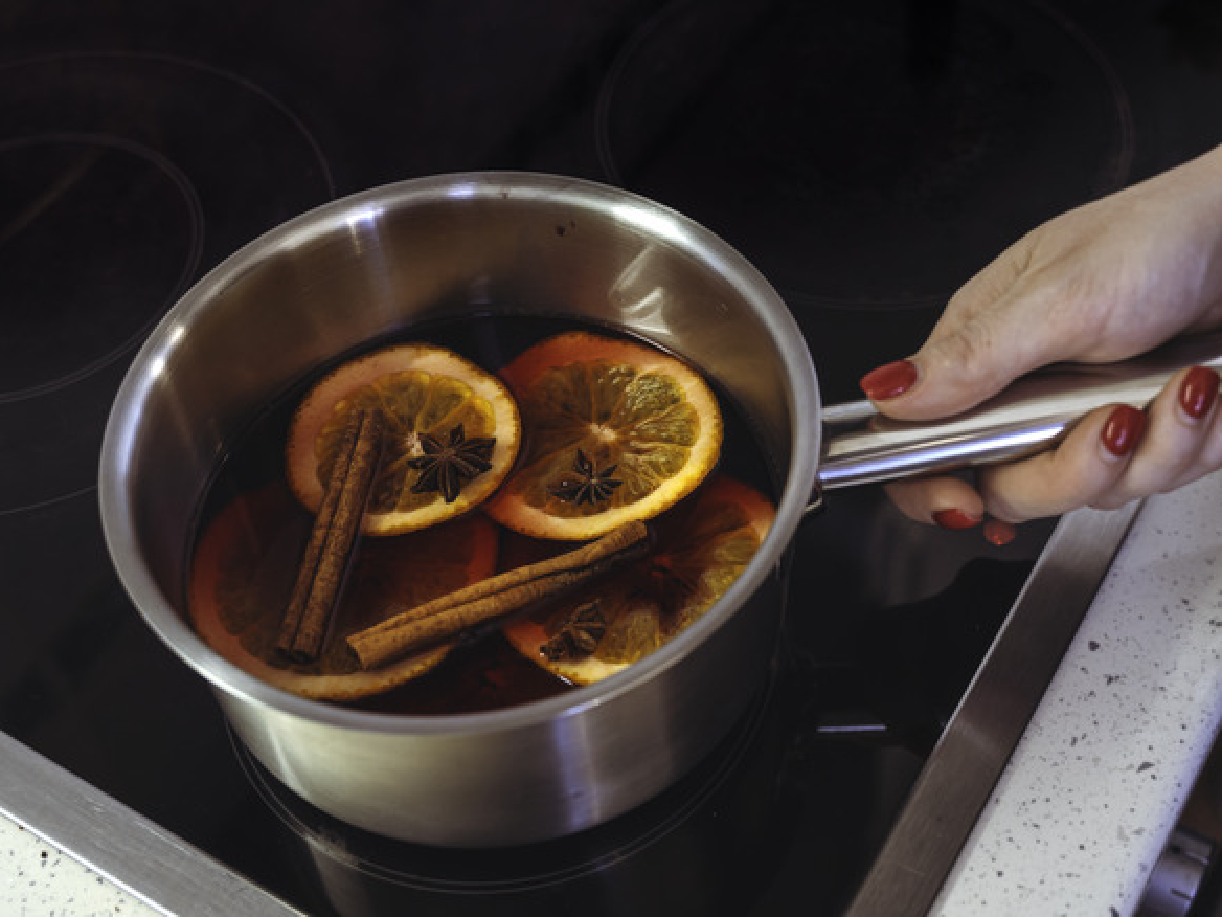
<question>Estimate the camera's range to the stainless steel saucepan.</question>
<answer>Around 50.4 cm.</answer>
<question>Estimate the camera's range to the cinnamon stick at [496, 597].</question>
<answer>Around 45.8 cm.</answer>
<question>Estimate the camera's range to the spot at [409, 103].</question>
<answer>Around 58.6 cm.</answer>
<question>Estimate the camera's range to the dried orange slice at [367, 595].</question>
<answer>Around 47.0 cm.</answer>
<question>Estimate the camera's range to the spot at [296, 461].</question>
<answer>Around 49.0 cm.</answer>
